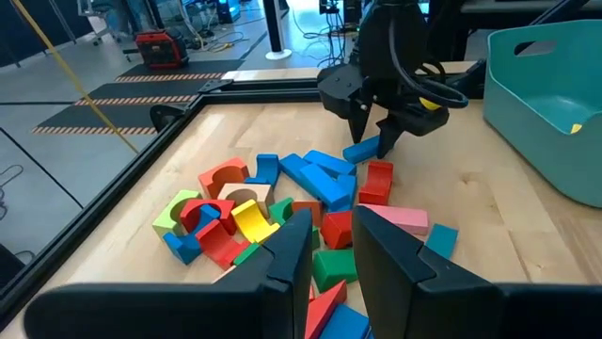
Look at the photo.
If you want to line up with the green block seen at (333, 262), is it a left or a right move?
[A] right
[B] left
A
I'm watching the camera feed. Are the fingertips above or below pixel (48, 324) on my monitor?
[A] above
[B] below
A
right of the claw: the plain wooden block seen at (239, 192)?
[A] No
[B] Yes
A
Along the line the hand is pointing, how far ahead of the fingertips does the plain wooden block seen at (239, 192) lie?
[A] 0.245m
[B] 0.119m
A
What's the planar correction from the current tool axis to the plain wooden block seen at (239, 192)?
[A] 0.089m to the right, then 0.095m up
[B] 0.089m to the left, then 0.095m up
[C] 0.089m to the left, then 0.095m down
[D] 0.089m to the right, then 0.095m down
C
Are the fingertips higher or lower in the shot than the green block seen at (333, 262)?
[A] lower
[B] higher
B
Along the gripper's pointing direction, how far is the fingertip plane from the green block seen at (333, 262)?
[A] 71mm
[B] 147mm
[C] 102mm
B
